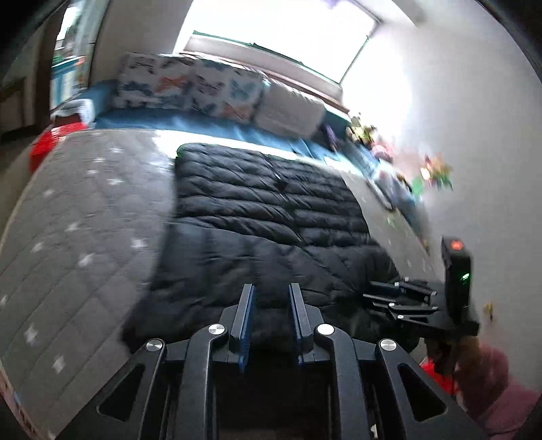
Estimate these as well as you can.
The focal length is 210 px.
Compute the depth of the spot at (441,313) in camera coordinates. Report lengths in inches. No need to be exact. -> It's roughly 7 inches from the lens.
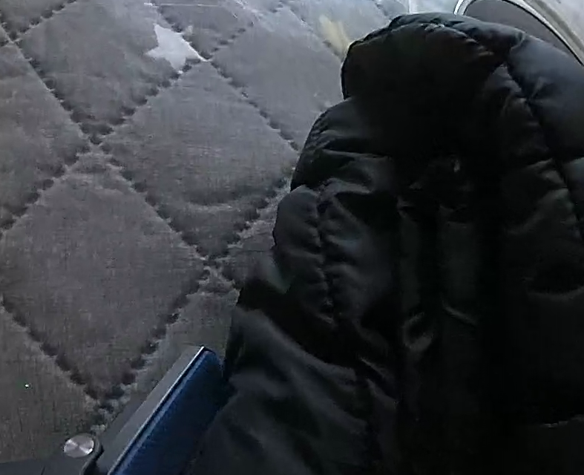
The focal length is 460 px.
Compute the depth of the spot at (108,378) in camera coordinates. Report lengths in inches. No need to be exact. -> It's roughly 5 inches from the lens.
